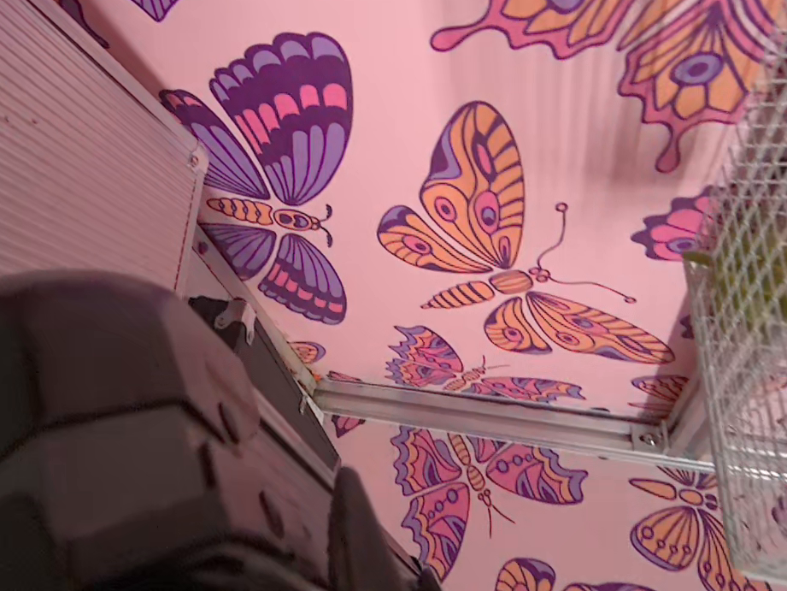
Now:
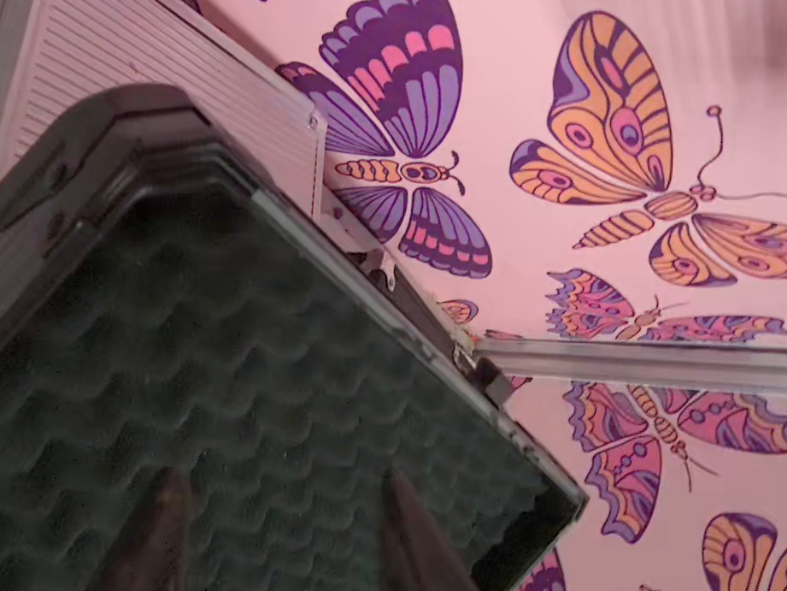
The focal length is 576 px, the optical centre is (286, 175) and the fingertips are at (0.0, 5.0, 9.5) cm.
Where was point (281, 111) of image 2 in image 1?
[161, 146]
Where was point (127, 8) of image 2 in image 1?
out of view
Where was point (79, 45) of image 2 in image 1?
out of view
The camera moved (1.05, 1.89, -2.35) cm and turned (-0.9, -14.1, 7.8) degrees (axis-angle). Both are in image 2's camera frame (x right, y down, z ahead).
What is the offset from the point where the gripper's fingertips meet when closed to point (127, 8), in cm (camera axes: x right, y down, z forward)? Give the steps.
Same point in image 1: out of view, so can't triangulate
Estimated depth ~ 25.1 cm
Right of the camera ~ -6.9 cm
Down from the camera ~ -6.8 cm
From the fingertips = (right, down, depth) - fingertips = (-6.9, -6.8, 25.1) - (0.0, 5.0, 9.5) = (-6.9, -11.8, 15.6) cm
Between the fingers? no
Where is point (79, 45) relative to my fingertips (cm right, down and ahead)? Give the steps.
Same point in image 1: out of view, so can't triangulate
Estimated depth ~ 23.0 cm
Right of the camera ~ -8.2 cm
Down from the camera ~ -4.8 cm
From the fingertips = (right, down, depth) - fingertips = (-8.2, -4.8, 23.0) - (0.0, 5.0, 9.5) = (-8.2, -9.8, 13.5) cm
Between the fingers? no
